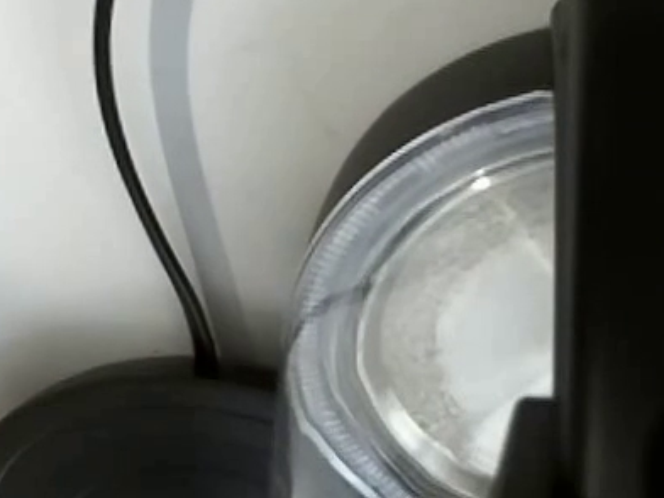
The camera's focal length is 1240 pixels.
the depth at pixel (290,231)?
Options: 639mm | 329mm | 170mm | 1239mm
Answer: 329mm
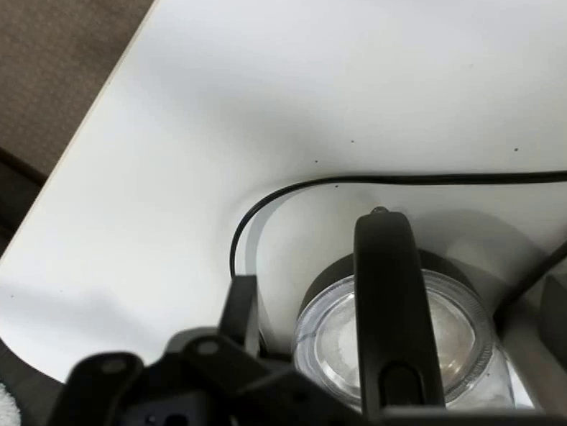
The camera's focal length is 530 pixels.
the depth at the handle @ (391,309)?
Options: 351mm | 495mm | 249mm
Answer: 249mm
